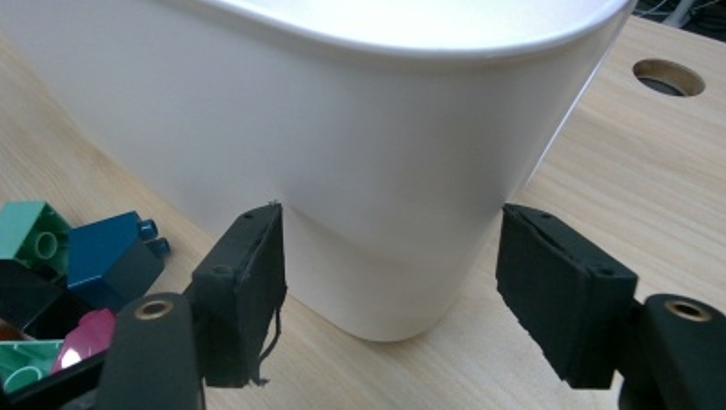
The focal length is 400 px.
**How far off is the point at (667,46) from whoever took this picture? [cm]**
32.8 cm

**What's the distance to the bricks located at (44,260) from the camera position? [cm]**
18.2 cm

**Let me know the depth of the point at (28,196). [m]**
0.224 m

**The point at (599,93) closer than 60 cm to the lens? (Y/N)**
Y

